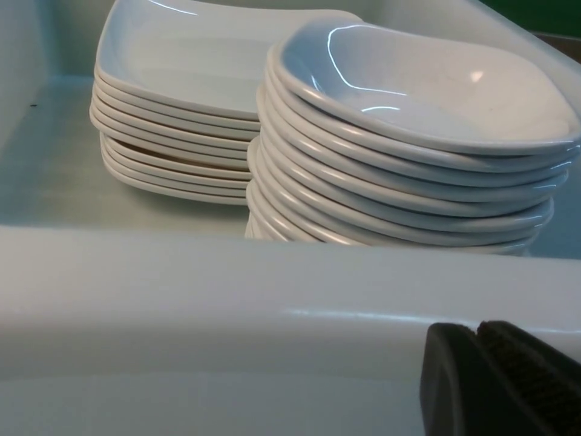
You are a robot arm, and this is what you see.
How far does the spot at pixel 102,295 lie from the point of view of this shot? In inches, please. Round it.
5 in
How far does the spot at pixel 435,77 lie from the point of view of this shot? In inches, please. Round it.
11 in
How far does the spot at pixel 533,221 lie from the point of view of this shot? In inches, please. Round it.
9 in
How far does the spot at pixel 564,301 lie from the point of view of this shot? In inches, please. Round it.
5 in
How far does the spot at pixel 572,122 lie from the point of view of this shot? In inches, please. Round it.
9 in
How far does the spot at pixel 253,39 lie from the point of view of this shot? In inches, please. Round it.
19 in
